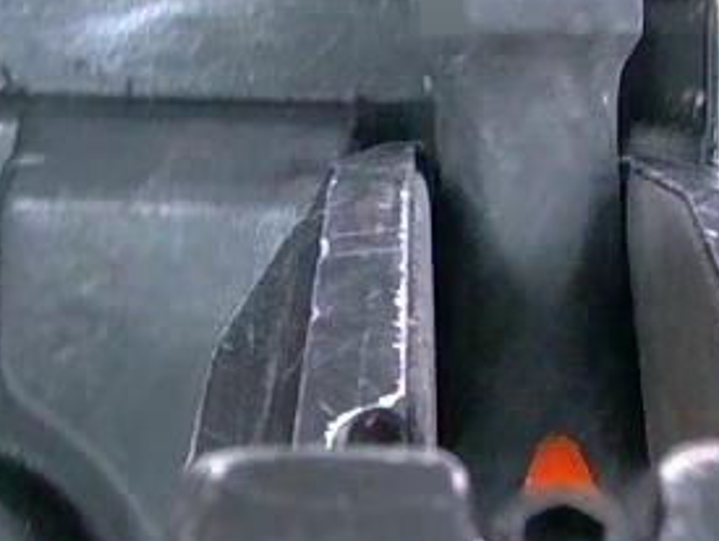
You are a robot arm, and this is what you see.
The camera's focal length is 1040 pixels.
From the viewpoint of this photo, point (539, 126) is 8.6 centimetres away.
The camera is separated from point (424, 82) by 10.7 centimetres.
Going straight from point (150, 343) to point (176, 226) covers 1.1 centimetres.
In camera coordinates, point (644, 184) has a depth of 8.7 centimetres.
